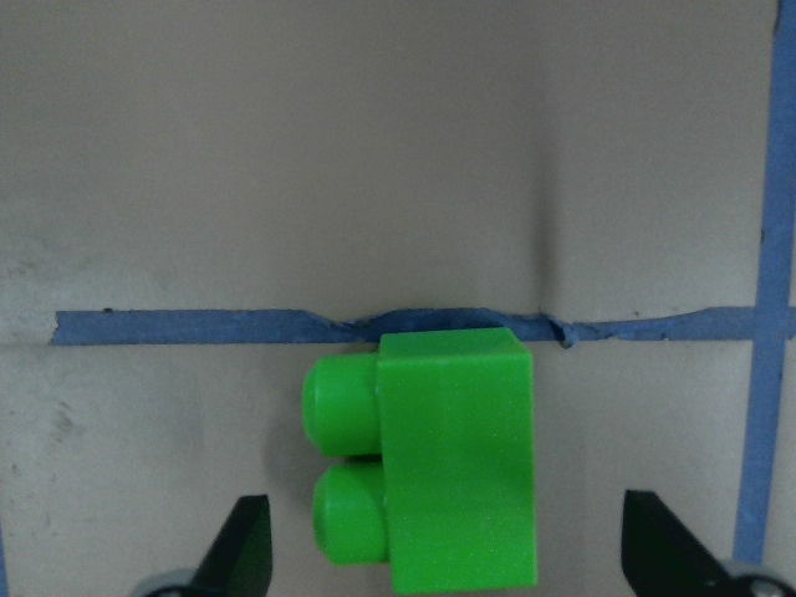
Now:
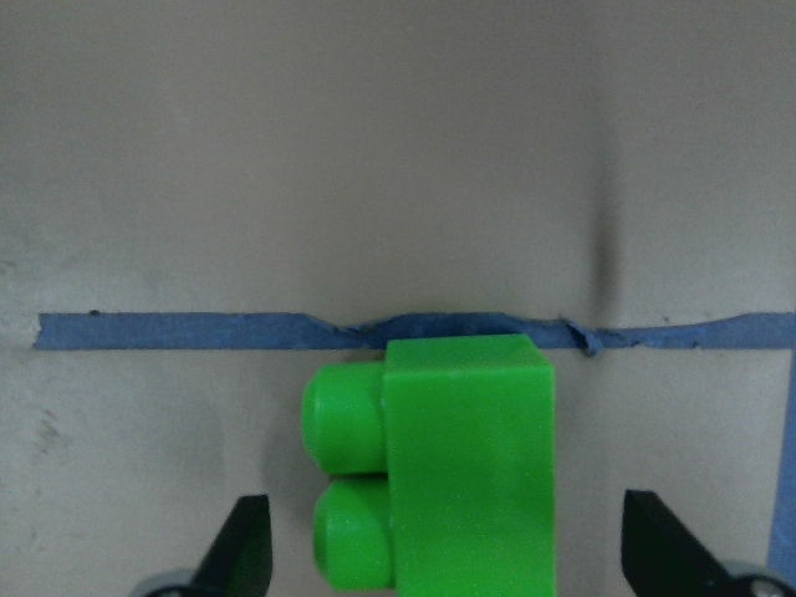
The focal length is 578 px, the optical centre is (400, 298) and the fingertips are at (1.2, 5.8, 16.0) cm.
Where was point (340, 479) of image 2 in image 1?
[337, 462]
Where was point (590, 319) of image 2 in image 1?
[567, 313]
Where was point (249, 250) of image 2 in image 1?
[252, 251]
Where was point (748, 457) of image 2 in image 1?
[714, 440]
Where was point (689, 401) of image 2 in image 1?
[659, 388]
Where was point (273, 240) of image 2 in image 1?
[274, 242]
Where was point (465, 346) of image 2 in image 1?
[453, 339]
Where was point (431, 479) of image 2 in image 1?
[421, 460]
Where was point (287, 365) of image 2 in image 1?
[289, 357]
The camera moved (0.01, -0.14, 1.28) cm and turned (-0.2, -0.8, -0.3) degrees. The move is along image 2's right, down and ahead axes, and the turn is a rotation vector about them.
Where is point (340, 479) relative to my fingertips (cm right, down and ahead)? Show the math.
In image 1: (337, 462)
Lens distortion: small
With the camera's turn undone = (337, 462) rotated by (0.2, 0.8, 0.3) degrees = (344, 459)
Parallax in y = 459 − 479 = -20 px
Pixels from centre = 459 − 298 = 161 px
Depth = (focal length × move down − pixels from centre × move ahead) ÷ parallax = (578 × (-0.14) − 161 × 1.28) ÷ (-20) = (-80.92 − 206.08) ÷ (-20) = -287 ÷ (-20) = 14.3 cm
Right of the camera = (x − centre x) × depth ÷ focal length = (340 − 400) × 14.3 ÷ 578 = -1.5 cm
Down from the camera = (y − centre y) × depth ÷ focal length = (479 − 298) × 14.3 ÷ 578 = 4.5 cm
From the fingertips = (right, down, depth) − fingertips = (-1.5, 4.5, 14.3) − (1.2, 5.8, 16.0) = (-2.7, -1.3, -1.7) cm
Would closing now pinch that exact spot? maybe
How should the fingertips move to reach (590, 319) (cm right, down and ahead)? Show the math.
In image 1: (567, 313)
Lens distortion: small
With the camera's turn undone = (567, 313) rotated by (0.2, 0.8, 0.3) degrees = (576, 312)
Parallax in x = 576 − 590 = -14 px
Pixels from centre = 576 − 400 = 176 px
Depth = (focal length × move right − pixels from centre × move ahead) ÷ parallax = (578 × 0.01 − 176 × 1.28) ÷ (-14) = (5.78 − 225.28) ÷ (-14) = -219.5 ÷ (-14) = 15.7 cm
Right of the camera = (x − centre x) × depth ÷ focal length = (590 − 400) × 15.7 ÷ 578 = 5.2 cm
Down from the camera = (y − centre y) × depth ÷ focal length = (319 − 298) × 15.7 ÷ 578 = 0.6 cm
From the fingertips = (right, down, depth) − fingertips = (5.2, 0.6, 15.7) − (1.2, 5.8, 16.0) = (4.0, -5.2, -0.3) cm
Would closing now pinch that exact spot? no
